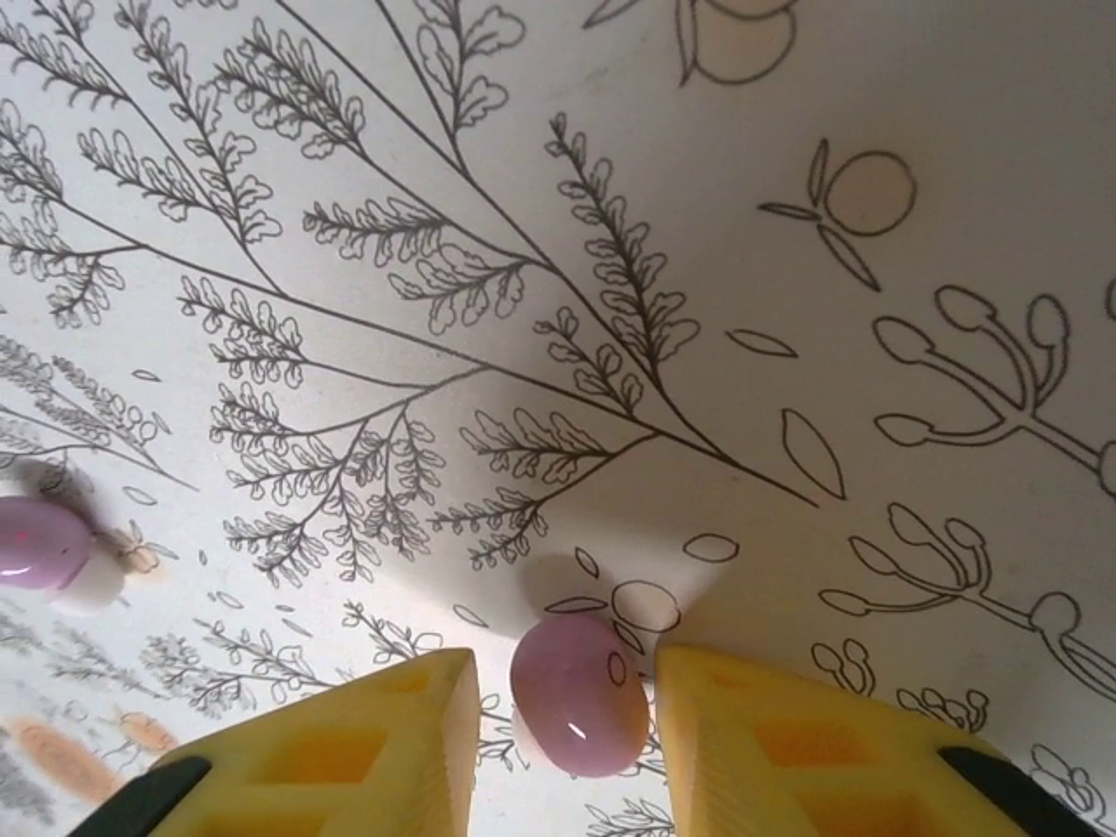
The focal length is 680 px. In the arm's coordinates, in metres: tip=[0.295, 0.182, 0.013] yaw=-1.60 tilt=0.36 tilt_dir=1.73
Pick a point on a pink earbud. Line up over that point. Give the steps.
Pink earbud: at (579, 694)
Where the gripper would land: (571, 677)
Offset right in the picture ≈ 0.003 m
Offset up in the picture ≈ 0.005 m, ignoring height (the point only appears below the landing spot because of the viewpoint)
Picture right, in the arm's axes = (cos(yaw), sin(yaw)) = (cos(-1.60), sin(-1.60)) = (-0.029, -1.000)
Picture up, in the arm's axes = (-sin(yaw), cos(yaw)) = (1.000, -0.029)
Move = offset right * picture right + offset up * picture up = 0.003 * (-0.029, -1.000) + 0.005 * (1.000, -0.029) = (0.005, -0.003) m
Target = tip + move = (0.295, 0.182) + (0.005, -0.003) = (0.300, 0.179) m
Distance to move = sqrt(0.005^2 + (-0.003)^2) = 0.006 m
Lined up to begin with (within 0.02 m)? 0.006 < 0.02, so yes
